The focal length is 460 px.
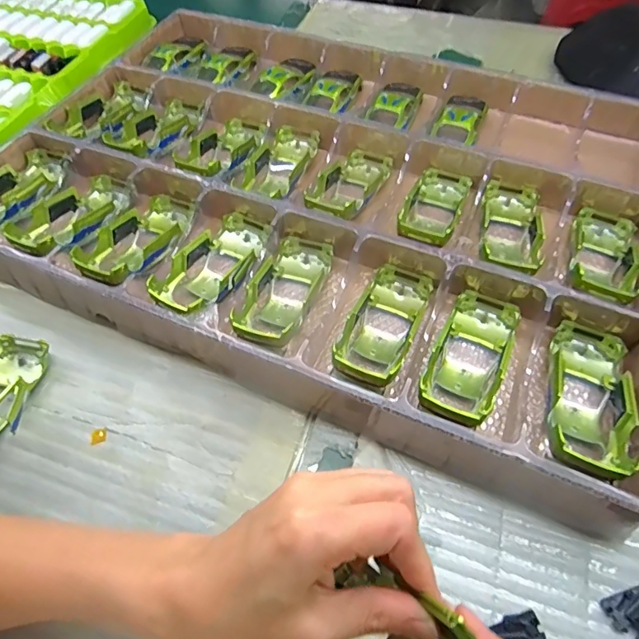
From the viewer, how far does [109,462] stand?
350 mm

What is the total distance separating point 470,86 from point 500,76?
0.112 ft

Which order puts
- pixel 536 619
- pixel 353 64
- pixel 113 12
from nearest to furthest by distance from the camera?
pixel 536 619, pixel 353 64, pixel 113 12

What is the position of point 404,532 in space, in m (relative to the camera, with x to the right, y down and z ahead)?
(0.032, 0.082, 0.180)

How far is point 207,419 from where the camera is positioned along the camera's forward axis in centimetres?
36.4

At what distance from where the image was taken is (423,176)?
50.3 cm

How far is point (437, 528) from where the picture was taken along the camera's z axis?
320 mm

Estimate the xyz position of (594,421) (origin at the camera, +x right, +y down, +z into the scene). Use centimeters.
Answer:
(20.3, 7.6, 34.9)

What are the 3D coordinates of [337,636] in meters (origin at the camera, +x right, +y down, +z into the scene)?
(0.007, 0.122, 0.181)

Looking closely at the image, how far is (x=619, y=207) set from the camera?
1.484ft

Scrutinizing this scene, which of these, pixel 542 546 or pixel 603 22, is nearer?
pixel 542 546

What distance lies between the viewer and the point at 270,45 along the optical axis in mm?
622

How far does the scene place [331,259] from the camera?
43.6 centimetres

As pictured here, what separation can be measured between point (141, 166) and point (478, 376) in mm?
377

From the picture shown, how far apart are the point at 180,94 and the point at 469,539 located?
572 mm

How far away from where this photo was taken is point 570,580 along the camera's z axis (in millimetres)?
304

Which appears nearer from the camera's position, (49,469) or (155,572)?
(155,572)

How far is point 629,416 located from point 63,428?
16.51 inches

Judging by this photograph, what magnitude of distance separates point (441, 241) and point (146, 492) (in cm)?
31.2

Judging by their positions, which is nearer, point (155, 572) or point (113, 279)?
point (155, 572)

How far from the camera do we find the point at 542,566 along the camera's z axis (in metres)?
0.307

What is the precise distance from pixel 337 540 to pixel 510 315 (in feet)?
0.934

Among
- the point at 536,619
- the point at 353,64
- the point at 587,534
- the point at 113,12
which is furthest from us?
the point at 113,12
